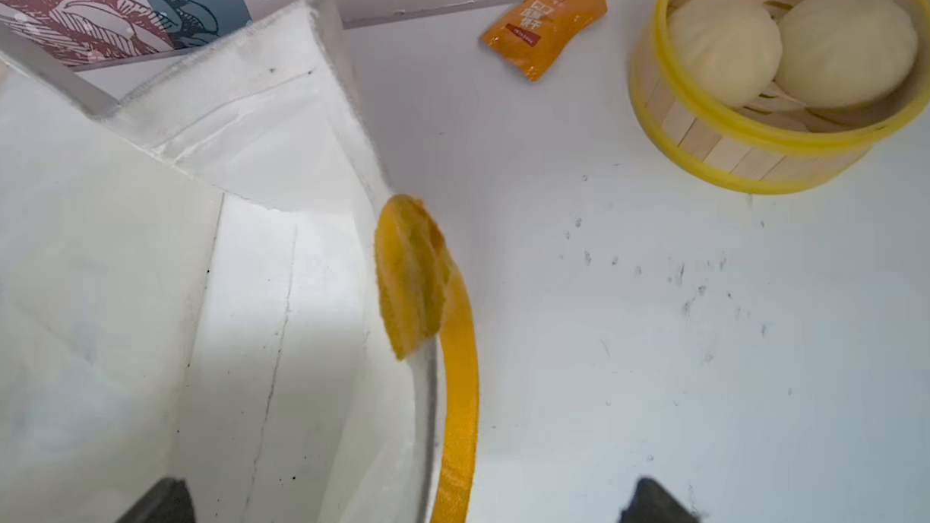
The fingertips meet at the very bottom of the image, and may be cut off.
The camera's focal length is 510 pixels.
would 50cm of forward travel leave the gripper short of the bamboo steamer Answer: no
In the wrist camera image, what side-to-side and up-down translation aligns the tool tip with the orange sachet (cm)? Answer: right by 11.3; up by 3.1
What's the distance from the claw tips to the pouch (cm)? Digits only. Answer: 24.2
